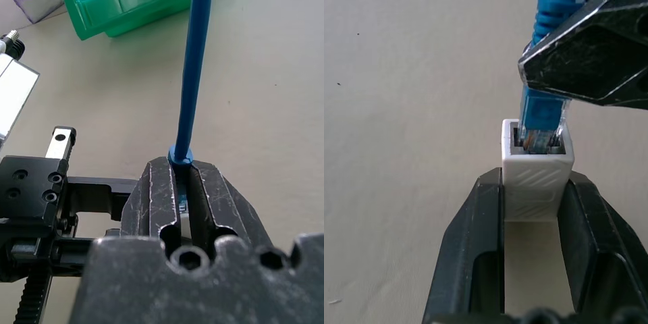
Does the white coupler at pixel (535, 181) lie farther from the camera than the surface at (428, 109)?
no
Determine whether the surface at (437, 180) is located at a distance greater than 8.4 cm from the camera.
yes
Distance of the white coupler at pixel (535, 181) relative to the surface at (428, 109)?
It comes to 6.8 cm.
What's the distance from my viewpoint to the surface at (367, 202)?
I'd say 10.3 cm.
distance from the surface at (437, 180) to the surface at (498, 312)?
The distance is about 5.7 cm.
Give me the depth of the surface at (478, 98).
It's 13.0 cm away.
